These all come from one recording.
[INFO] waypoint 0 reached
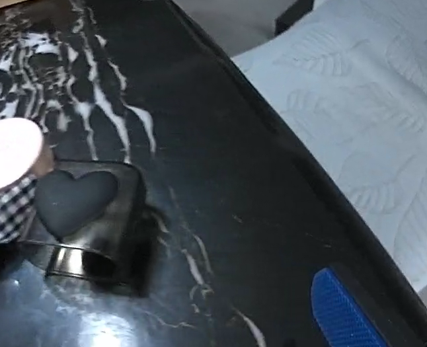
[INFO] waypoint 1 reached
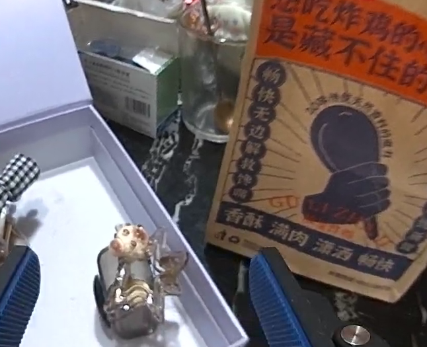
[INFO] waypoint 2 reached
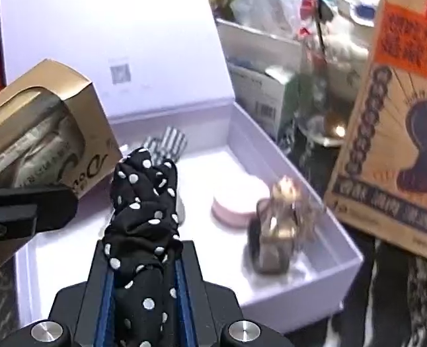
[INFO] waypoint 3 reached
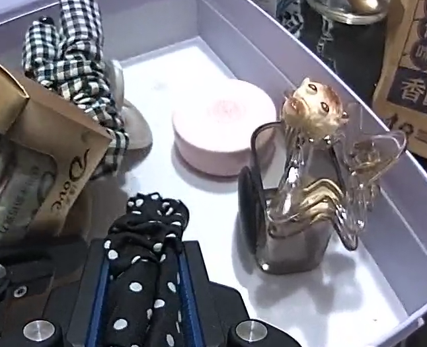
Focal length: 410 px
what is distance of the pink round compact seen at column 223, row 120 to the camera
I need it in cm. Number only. 18.8
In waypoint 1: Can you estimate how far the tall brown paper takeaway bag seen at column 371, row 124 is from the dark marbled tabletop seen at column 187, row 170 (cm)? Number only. 18.9
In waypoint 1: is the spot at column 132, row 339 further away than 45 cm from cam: Nope.
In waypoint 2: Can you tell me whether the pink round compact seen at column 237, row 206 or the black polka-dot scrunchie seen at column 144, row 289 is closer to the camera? black polka-dot scrunchie
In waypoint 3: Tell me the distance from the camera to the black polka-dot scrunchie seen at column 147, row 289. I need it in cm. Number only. 11.0
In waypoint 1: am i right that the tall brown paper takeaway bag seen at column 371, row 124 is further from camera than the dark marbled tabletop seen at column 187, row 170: Nope.
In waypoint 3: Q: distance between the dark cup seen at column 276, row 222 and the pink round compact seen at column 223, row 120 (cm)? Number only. 7.0
